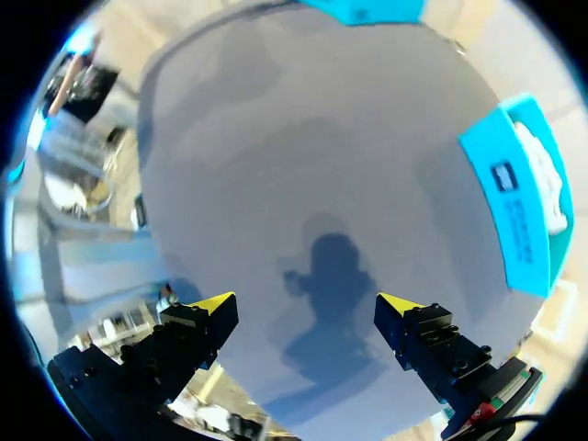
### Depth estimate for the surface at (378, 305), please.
11 centimetres

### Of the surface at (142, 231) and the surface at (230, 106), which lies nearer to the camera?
the surface at (230, 106)

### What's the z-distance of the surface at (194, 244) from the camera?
31 centimetres

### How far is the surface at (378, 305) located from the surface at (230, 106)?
40 centimetres

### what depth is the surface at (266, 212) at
30 centimetres

